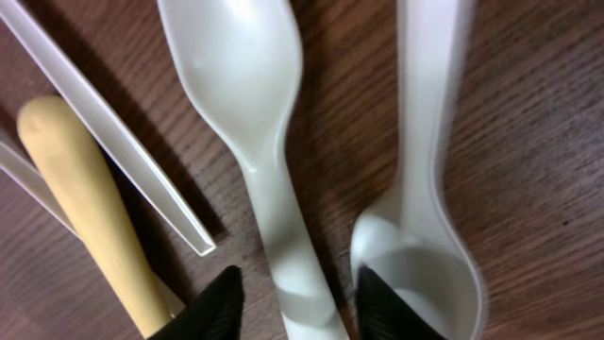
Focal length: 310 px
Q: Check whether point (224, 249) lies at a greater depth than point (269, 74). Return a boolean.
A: True
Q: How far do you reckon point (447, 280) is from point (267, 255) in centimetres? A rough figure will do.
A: Roughly 5 cm.
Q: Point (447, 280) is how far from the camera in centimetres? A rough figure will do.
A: Somewhere near 9 cm.
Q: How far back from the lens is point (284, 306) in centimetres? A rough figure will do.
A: I'd estimate 10 cm.
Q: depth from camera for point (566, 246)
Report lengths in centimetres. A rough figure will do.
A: About 8 cm from the camera.
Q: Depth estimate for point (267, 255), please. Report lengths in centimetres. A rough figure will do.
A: Looks like 10 cm.
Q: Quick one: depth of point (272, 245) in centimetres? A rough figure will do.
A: Estimated at 9 cm.
